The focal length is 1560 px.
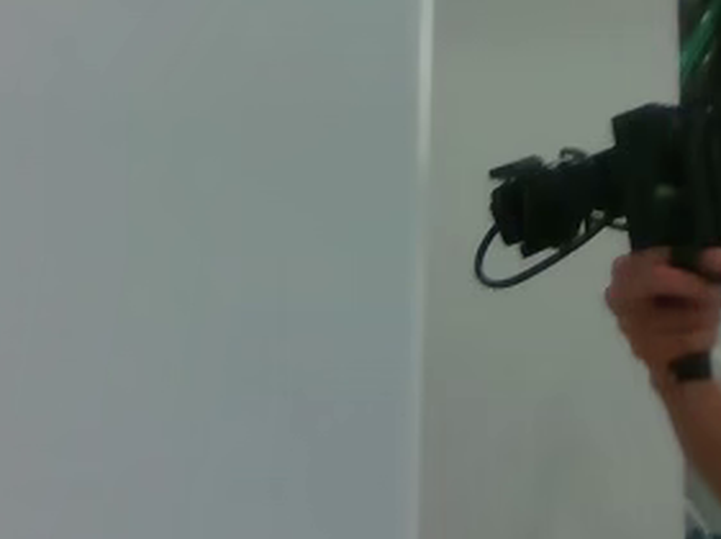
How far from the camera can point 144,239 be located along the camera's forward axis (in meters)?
0.841

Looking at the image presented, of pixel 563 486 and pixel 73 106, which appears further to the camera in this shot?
pixel 563 486

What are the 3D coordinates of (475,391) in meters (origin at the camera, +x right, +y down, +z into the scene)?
(0.141, 0.149, 1.907)

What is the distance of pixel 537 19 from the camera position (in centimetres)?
211.8

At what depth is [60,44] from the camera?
861 millimetres

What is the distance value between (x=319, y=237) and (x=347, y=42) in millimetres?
113

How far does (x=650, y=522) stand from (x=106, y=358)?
3.851 feet

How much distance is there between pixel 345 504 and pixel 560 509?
3.577ft

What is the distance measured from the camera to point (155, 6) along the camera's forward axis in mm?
867

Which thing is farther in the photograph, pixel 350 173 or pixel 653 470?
pixel 653 470

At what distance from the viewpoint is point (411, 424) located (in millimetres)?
830

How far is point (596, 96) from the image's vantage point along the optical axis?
2096 mm

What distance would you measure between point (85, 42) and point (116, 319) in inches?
6.16

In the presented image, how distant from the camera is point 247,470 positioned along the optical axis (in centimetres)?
81.9

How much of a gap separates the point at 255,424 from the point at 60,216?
0.154m

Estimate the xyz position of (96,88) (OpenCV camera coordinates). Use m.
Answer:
(-0.145, -0.099, 0.857)

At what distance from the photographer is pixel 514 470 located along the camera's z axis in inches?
74.03

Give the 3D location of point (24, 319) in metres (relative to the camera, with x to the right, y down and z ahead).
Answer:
(-0.177, 0.026, 0.831)

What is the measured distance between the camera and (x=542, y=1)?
212.3 cm

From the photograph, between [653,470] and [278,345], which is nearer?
[278,345]

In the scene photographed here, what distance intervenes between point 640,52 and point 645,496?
0.615 meters
